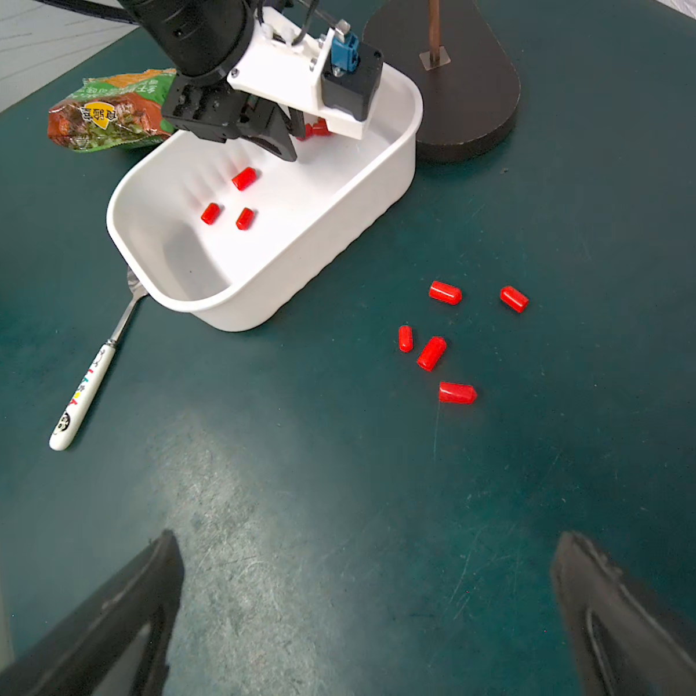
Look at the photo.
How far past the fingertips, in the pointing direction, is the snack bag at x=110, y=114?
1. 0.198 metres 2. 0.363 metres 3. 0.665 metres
2

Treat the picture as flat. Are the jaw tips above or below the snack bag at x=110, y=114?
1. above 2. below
2

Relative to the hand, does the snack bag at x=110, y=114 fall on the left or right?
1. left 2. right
1

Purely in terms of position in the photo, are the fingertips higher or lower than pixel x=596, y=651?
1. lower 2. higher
2

